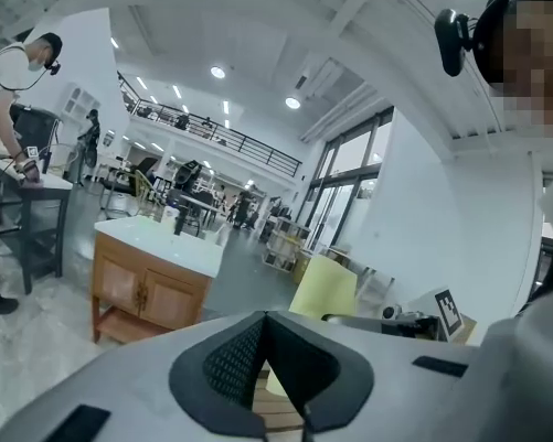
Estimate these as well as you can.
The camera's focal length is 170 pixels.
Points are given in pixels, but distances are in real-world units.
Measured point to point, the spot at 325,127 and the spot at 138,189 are 6.10 m apart.
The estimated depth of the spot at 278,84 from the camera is 4.52 m.
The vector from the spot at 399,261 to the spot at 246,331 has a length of 2.40 m.
